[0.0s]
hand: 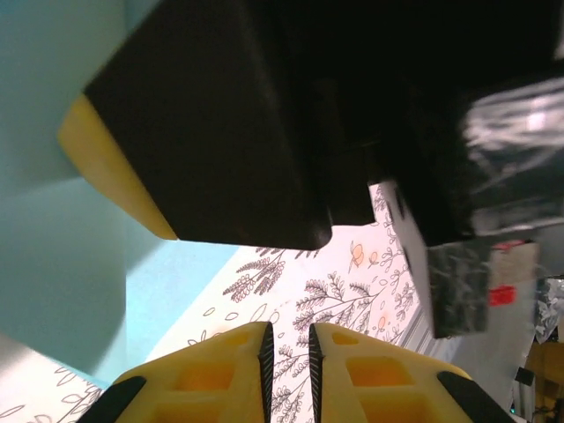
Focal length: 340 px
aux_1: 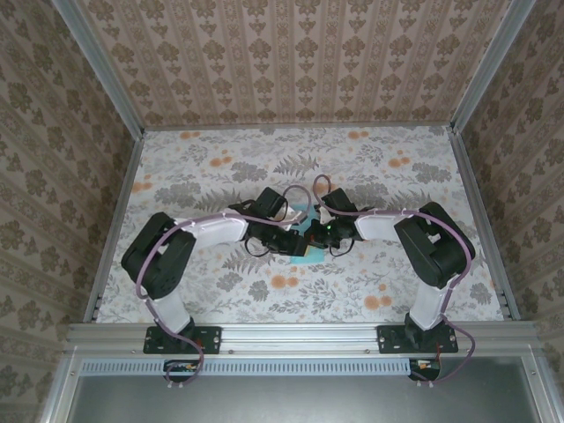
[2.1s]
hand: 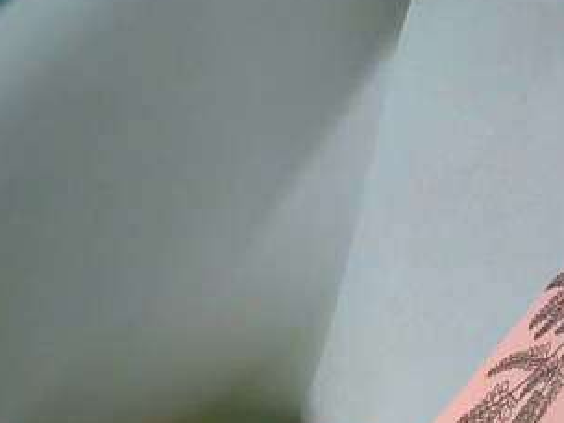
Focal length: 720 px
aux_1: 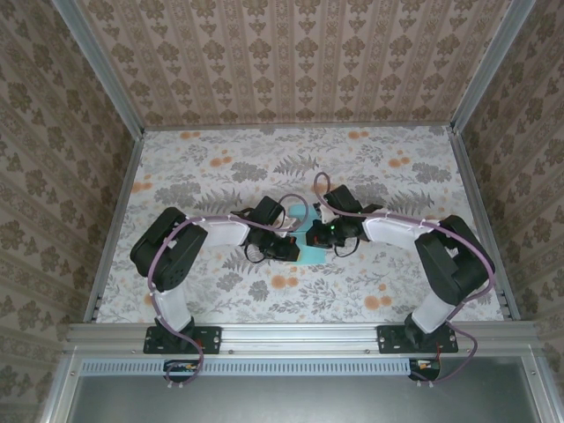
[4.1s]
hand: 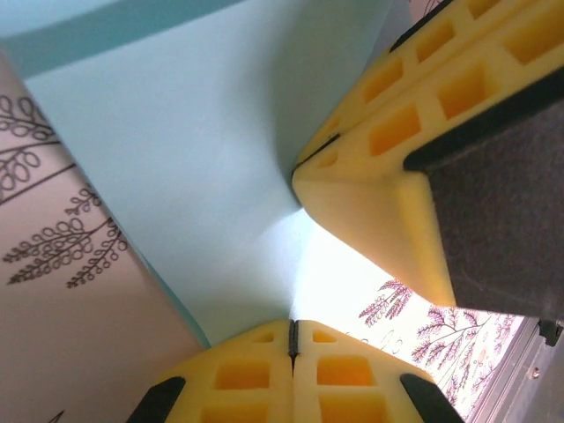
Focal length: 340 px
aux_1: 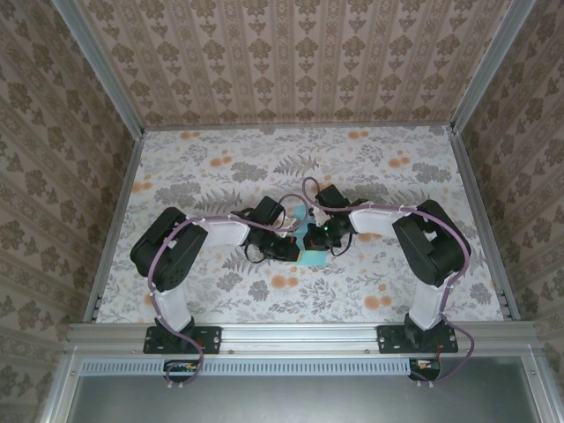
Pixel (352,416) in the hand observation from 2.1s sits 9.9 centimeters from the camera.
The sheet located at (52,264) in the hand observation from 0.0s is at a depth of 9.6 centimeters.
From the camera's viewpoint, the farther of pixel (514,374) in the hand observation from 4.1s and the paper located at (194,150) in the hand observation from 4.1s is pixel (514,374) in the hand observation from 4.1s.
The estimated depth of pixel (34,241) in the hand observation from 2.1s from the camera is 6.4 centimeters.
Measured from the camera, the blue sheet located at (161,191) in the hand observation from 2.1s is 7.0 centimeters away.
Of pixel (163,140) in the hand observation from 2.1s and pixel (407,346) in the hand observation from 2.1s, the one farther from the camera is pixel (407,346) in the hand observation from 2.1s.
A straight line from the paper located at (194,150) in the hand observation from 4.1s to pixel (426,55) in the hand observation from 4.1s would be 5.1 centimeters long.
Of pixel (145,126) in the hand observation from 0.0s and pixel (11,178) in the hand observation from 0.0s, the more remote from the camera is pixel (11,178) in the hand observation from 0.0s.
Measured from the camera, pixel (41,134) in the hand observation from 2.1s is 6.2 centimeters away.
